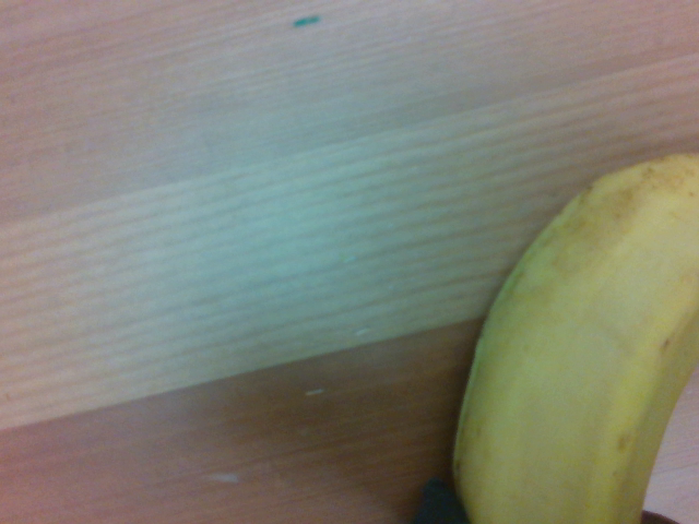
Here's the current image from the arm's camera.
Length of the straight line joining the spot at pixel x=322, y=84 and the spot at pixel x=259, y=131? [cm]
=> 1.5 centimeters.
how far is the spot at pixel x=7, y=280 from the spot at pixel x=518, y=174 in real life
[cm]
=> 9.8 centimeters.
How far does the spot at pixel x=388, y=332 sit from the spot at pixel x=167, y=353? [cm]
=> 4.2 centimeters.
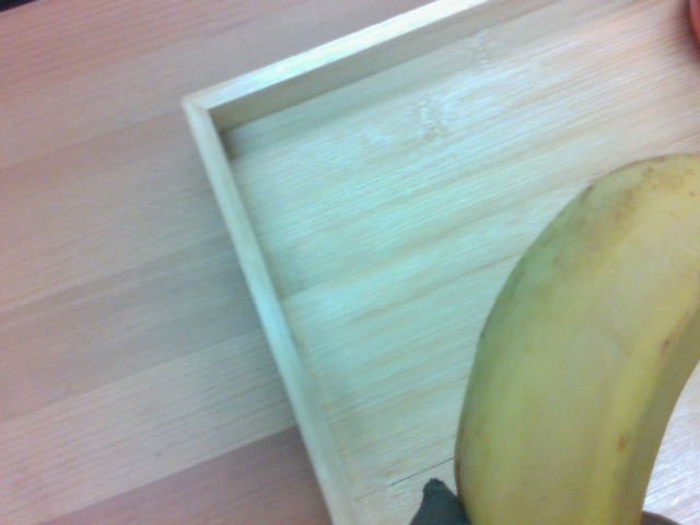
Length of the straight line joining the spot at pixel x=107, y=308 and the spot at pixel x=380, y=66? [cm]
=> 15.4 centimeters.
how far is the spot at pixel x=74, y=294 from the spot at pixel x=582, y=69 in real life
[cm]
=> 23.8 centimeters.
How far does the spot at pixel x=149, y=175 sit from the spot at pixel x=305, y=383? [cm]
=> 11.1 centimeters.
